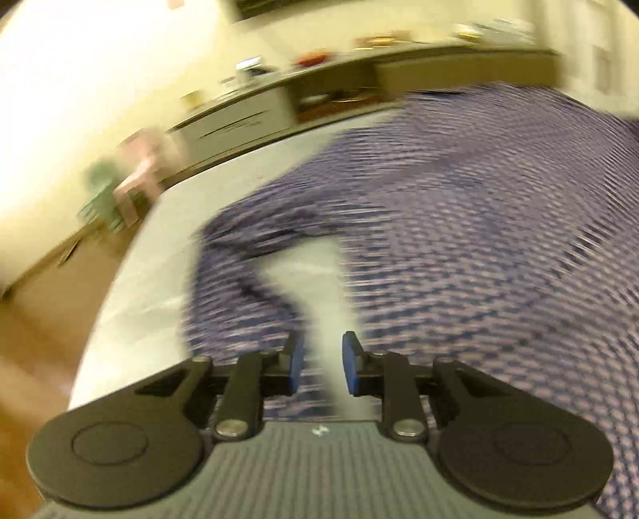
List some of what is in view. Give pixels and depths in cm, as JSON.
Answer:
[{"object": "pale table", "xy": [152, 256], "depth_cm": 36.9}, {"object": "purple-and-white checked garment", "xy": [459, 224], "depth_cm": 23.5}, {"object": "long low cabinet", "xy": [248, 120], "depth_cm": 137.5}]

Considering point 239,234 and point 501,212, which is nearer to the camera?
point 501,212

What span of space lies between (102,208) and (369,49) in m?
2.122

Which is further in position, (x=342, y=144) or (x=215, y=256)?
(x=342, y=144)

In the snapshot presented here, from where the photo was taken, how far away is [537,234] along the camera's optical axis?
0.667 ft

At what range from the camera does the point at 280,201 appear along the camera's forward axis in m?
0.342

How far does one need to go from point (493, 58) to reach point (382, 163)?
145.8 cm

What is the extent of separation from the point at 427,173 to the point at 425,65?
4.276 ft

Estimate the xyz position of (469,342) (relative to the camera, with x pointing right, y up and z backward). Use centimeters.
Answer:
(9.3, -4.6, -16.8)

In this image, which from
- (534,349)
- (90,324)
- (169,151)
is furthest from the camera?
(169,151)

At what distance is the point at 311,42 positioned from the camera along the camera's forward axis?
1.350 metres

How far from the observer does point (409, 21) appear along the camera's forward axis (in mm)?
1226

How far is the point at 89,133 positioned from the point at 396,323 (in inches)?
99.31

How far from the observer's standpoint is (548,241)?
196 mm

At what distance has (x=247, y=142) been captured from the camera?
1.469 meters

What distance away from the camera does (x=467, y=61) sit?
1.098 metres

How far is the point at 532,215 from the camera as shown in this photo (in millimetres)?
217

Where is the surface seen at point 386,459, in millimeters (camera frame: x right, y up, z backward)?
(13, -39, -52)
